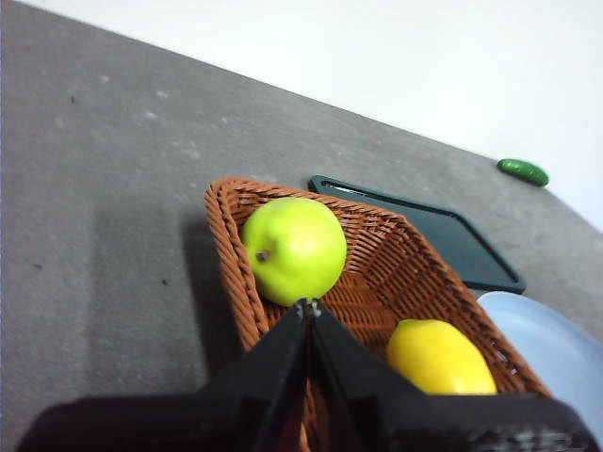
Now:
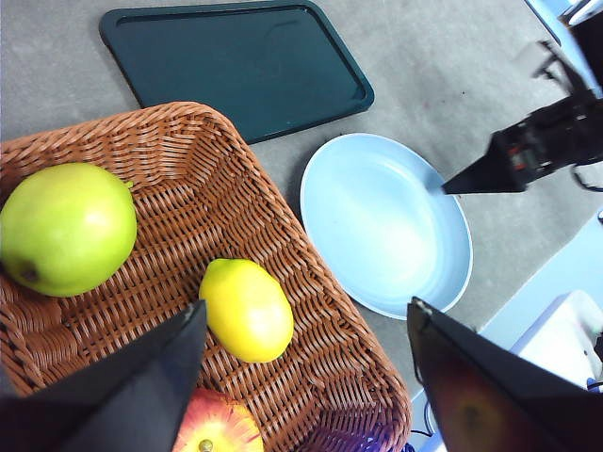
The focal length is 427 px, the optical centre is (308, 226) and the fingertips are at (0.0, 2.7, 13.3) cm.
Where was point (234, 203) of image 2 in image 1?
[414, 297]
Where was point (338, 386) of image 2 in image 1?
out of view
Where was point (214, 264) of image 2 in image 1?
[407, 322]
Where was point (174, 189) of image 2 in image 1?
[356, 280]
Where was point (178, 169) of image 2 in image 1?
[361, 266]
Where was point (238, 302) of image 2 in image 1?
[440, 347]
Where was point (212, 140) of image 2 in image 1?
[400, 242]
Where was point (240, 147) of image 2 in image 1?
[428, 248]
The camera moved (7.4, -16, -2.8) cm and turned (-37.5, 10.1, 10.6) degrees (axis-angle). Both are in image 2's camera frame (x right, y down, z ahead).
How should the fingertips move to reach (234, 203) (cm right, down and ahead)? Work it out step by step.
In image 1: (414, 297)
Lens distortion: small
Corrected for the turn = (414, 297) rotated by (37.5, -10.1, -10.6) degrees = (326, -15)
Parallax in y = -15 - 203 = -218 px
Pixels from centre = -15 - 226 = -241 px
Depth = (focal length · move down - pixels from centre · move ahead) / parallax = (427 · (-16) - (-241) · (-2.8)) / (-218) = (-6832 - 674.8) / (-218) = -7506.8 / (-218) = 34.4 cm
Right of the camera = (x - centre x) · depth / focal length = (234 - 308) · 34.4 / 427 = -6.0 cm
Down from the camera = (y - centre y) · depth / focal length = (203 - 226) · 34.4 / 427 = -1.9 cm
From the fingertips = (right, down, depth) - fingertips = (-6.0, -1.9, 34.4) - (0.0, 2.7, 13.3) = (-6.0, -4.6, 21.1) cm
If I closed now, would that point be between the fingertips? no
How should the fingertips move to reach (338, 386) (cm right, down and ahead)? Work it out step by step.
In image 1: out of view, so can't triangulate
Depth ≈ 32.3 cm
Right of the camera = (x - centre x) · depth / focal length = (338 - 308) · 32.3 / 427 = 2.3 cm
Down from the camera = (y - centre y) · depth / focal length = (386 - 226) · 32.3 / 427 = 12.1 cm
From the fingertips = (right, down, depth) - fingertips = (2.3, 12.1, 32.3) - (0.0, 2.7, 13.3) = (2.3, 9.4, 19.0) cm
If I closed now, would that point be between the fingertips? no
